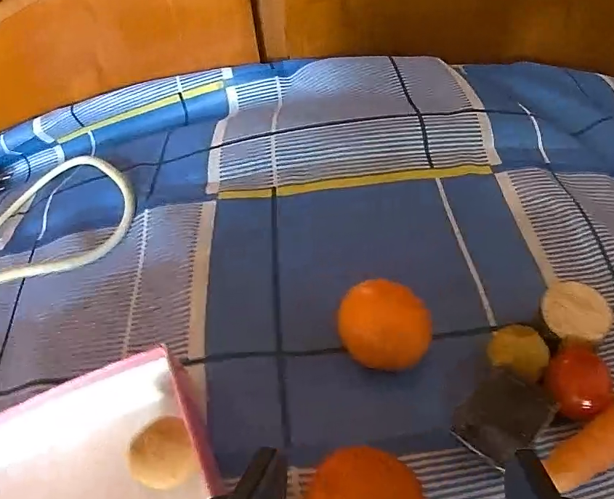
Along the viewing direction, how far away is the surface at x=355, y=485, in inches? 4.7
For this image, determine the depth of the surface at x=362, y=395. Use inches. 6.7
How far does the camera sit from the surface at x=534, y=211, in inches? 9.1
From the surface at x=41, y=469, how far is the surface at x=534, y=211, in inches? 11.2
